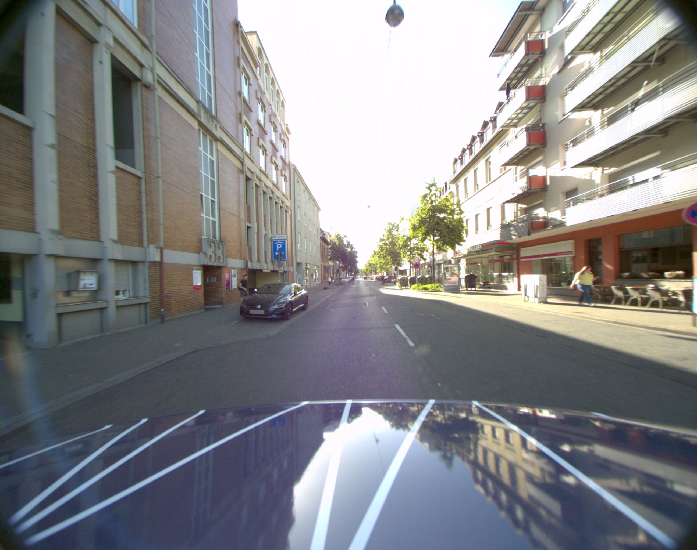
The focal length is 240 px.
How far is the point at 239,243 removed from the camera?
14.0 m

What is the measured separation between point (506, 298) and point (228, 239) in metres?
17.8

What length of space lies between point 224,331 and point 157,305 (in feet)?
8.07

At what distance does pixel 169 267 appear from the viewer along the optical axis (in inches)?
350

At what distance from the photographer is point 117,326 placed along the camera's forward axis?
23.2 feet

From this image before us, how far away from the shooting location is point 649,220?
10.0 m

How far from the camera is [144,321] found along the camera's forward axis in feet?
25.9

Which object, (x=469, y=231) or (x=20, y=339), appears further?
(x=469, y=231)

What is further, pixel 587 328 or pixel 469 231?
pixel 469 231

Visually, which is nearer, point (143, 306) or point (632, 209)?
point (143, 306)

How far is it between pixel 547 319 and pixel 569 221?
6239 mm

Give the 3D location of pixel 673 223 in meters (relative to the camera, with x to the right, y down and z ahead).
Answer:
(12.40, -2.06, 9.37)

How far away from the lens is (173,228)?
9.07 m

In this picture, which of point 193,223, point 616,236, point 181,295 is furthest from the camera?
point 616,236

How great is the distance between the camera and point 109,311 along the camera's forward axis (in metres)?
6.69

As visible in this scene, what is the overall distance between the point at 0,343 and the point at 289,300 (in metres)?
7.03

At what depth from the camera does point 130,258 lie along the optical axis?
293 inches

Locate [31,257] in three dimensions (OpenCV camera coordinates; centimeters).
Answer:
(-676, -44, 520)

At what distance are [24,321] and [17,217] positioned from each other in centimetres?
222

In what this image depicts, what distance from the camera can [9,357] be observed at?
205 inches

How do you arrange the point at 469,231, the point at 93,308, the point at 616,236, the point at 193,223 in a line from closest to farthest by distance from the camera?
the point at 93,308, the point at 193,223, the point at 616,236, the point at 469,231

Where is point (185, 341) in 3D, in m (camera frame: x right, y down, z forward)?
(-4.65, 1.79, 6.91)

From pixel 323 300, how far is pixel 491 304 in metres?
10.9
